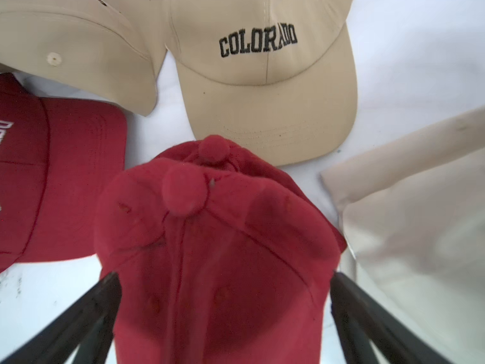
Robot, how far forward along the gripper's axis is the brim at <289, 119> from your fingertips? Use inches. 5.2in.
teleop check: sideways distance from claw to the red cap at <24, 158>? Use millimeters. Left: 175mm.
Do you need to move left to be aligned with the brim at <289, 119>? No.
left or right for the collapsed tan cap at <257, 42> Right.
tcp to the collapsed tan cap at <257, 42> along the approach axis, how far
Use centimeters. 12.9cm.
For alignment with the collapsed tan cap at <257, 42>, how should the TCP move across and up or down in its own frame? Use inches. Right: 1.0in / up: 3.6in.
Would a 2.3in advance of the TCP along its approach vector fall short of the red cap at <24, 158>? Yes.
